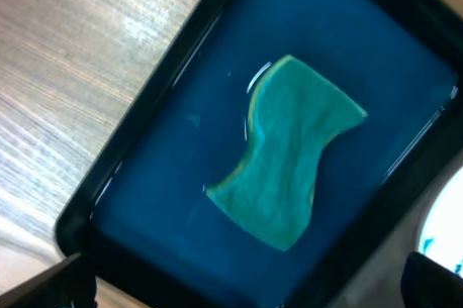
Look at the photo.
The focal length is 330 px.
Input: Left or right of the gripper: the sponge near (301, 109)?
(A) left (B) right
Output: (B)
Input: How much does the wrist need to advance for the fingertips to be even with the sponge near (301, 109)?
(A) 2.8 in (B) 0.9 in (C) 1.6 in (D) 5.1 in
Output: (D)
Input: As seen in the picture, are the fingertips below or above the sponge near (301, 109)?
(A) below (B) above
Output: (A)
